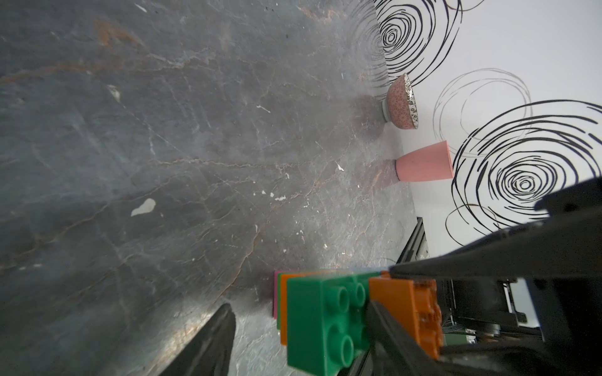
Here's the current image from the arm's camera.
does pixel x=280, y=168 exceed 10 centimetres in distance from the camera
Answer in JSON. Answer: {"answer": true}
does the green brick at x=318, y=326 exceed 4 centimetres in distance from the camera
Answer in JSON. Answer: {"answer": true}
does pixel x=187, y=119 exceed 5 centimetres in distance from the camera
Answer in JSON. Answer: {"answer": true}
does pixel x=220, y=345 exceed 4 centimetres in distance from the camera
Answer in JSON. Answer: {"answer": true}
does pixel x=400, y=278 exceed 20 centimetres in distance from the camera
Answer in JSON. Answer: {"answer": false}
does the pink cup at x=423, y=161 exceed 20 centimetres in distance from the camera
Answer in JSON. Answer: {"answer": true}
